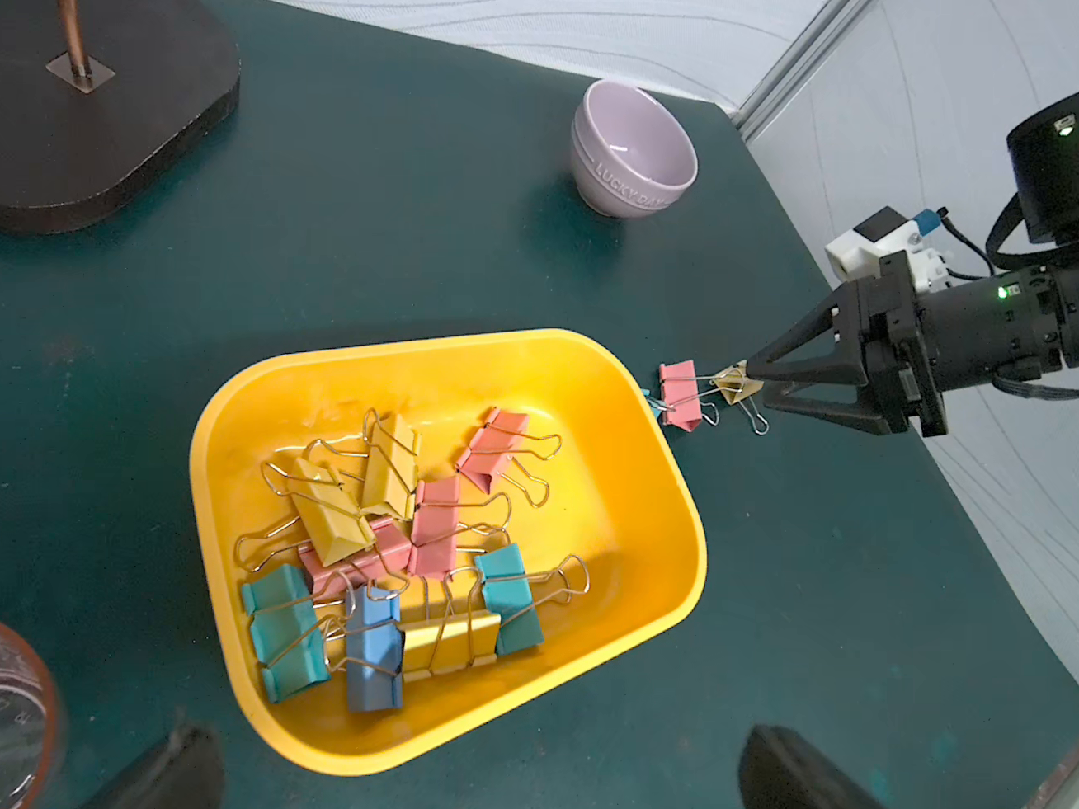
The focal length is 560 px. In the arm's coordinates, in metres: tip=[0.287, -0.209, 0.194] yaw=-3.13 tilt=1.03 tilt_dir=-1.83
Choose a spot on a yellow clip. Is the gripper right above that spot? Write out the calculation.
Yellow clip: pixel (394, 462)
Going straight down, the gripper lands at: (345, 764)
Gap right in the picture ≈ 0.020 m
Gap up in the picture ≈ 0.133 m
Picture right, in the arm's axes = (cos(yaw), sin(yaw)) = (cos(-3.13), sin(-3.13)) = (-1.000, -0.012)
Picture up, in the arm's axes = (-sin(yaw), cos(yaw)) = (0.012, -1.000)
Move = gap right × picture right + gap up × picture up = 0.020 × (-1.000, -0.012) + 0.133 × (0.012, -1.000) = (-0.018, -0.133) m
Target = tip + move = (0.287, -0.209) + (-0.018, -0.133) = (0.269, -0.342) m
Distance to move = √((-0.018)² + (-0.133)²) = 0.134 m
Lined up (within 0.02 m)? 0.134 ≥ 0.02, so no
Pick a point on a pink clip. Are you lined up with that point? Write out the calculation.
Pink clip: pixel (680, 386)
Going straight down, the gripper lands at: (345, 764)
Gap right in the picture ≈ 0.241 m
Gap up in the picture ≈ 0.241 m
Picture right, in the arm's axes = (cos(yaw), sin(yaw)) = (cos(-3.13), sin(-3.13)) = (-1.000, -0.012)
Picture up, in the arm's axes = (-sin(yaw), cos(yaw)) = (0.012, -1.000)
Move = gap right × picture right + gap up × picture up = 0.241 × (-1.000, -0.012) + 0.241 × (0.012, -1.000) = (-0.238, -0.244) m
Target = tip + move = (0.287, -0.209) + (-0.238, -0.244) = (0.049, -0.453) m
Distance to move = √((-0.238)² + (-0.244)²) = 0.341 m
Lined up (within 0.02 m)? 0.341 ≥ 0.02, so no
